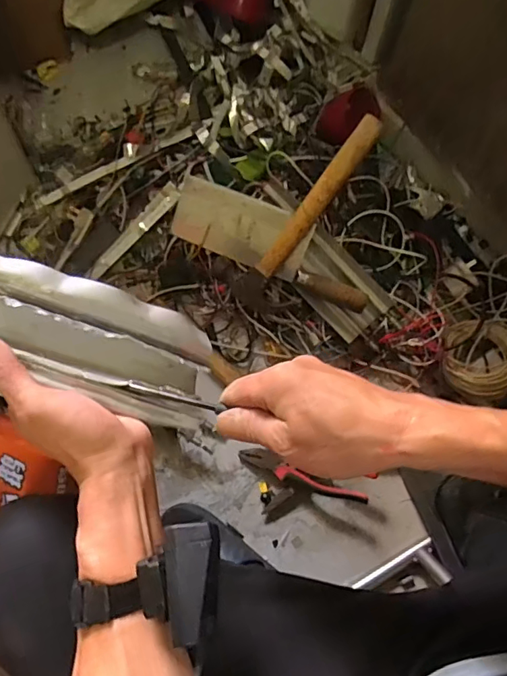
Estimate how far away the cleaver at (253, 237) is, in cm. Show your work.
Endpoints: (173, 218), (368, 300)
True span ≈ 31.9 cm
Span in the image = sqrt((368 - 173)^2 + (300 - 218)^2) = 212 px
Focal length ≈ 520 px
Distance from the camera = focal length * true span / span in the image = 520 * 31.9 / 212 = 78.2 cm
